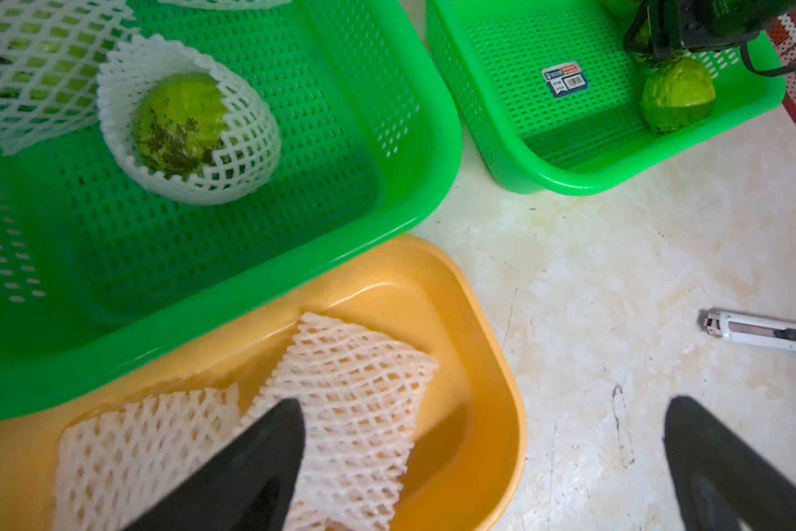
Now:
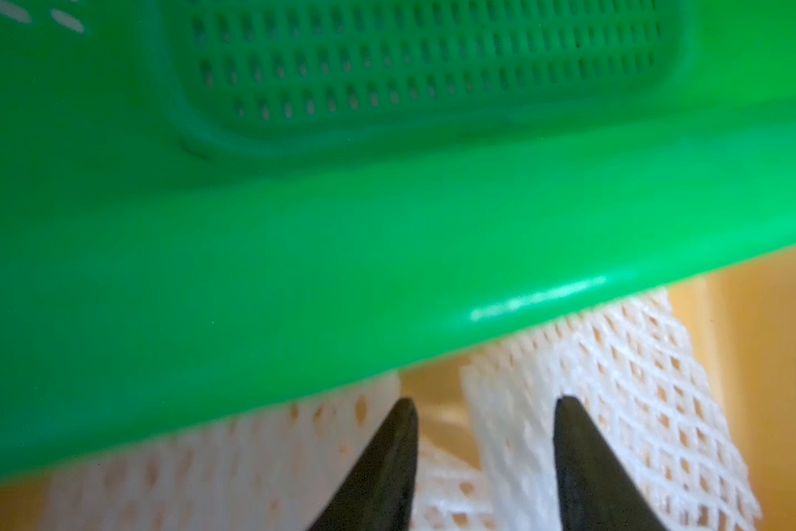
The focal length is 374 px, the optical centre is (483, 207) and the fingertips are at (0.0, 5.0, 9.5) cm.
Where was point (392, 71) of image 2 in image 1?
[213, 255]
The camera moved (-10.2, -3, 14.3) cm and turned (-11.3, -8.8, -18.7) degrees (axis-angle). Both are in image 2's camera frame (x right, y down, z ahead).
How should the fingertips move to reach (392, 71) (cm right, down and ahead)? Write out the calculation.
In image 1: (213, 255)
Lens distortion: small
Without the rotation = (213, 255) rotated by (11.3, 8.8, 18.7) degrees = (299, 108)
Disparity in x = 299 − 392 = -93 px
Pixels from centre = 299 − 483 = -184 px
Depth = (focal length × move right − pixels from centre × move ahead) / disparity = (374 × (-10.2) − (-184) × 14.3) / (-93) = (-3814.8 − (-2631.2)) / (-93) = -1183.6 / (-93) = 12.7 cm
Right of the camera ≈ -3.1 cm
Down from the camera ≈ -4.3 cm
Offset = (right, down, depth) − fingertips = (-3.1, -4.3, 12.7) − (0.0, 5.0, 9.5) = (-3.1, -9.3, 3.2) cm
Between the fingers? no
